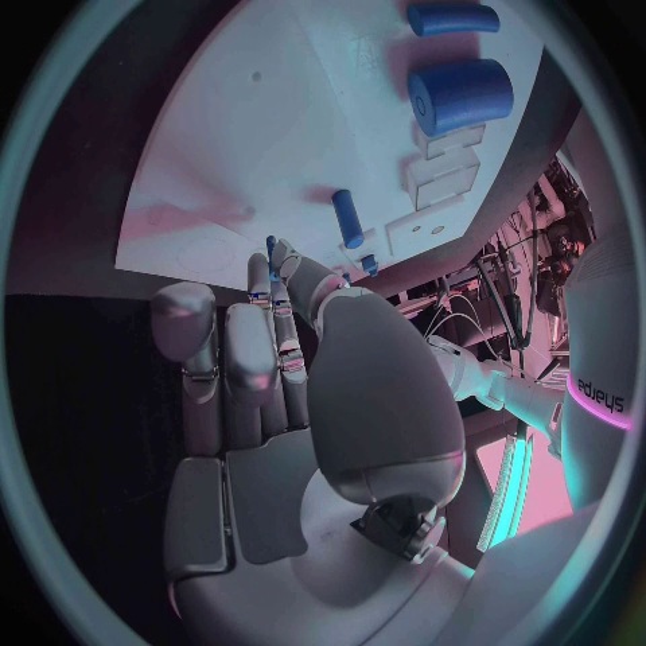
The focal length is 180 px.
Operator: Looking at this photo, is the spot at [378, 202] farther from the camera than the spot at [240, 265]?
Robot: no
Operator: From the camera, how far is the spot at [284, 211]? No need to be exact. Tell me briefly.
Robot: 16 centimeters from the camera.
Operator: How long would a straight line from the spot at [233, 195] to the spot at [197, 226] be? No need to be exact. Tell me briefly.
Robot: Straight line: 5 centimeters.
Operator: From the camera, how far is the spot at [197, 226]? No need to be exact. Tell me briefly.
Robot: Approximately 14 centimeters.
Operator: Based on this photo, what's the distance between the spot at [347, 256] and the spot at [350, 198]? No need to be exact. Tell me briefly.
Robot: My estimate is 13 centimeters.
